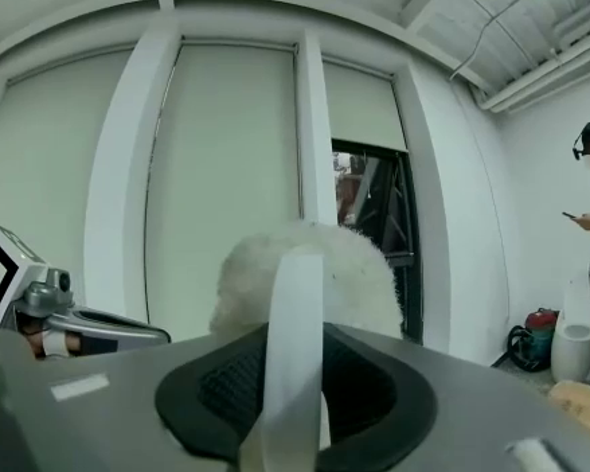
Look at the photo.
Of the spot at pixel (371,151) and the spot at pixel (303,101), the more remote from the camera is the spot at pixel (371,151).
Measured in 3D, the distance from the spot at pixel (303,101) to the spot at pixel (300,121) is 0.12 m.
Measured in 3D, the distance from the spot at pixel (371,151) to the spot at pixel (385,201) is 0.38 m.
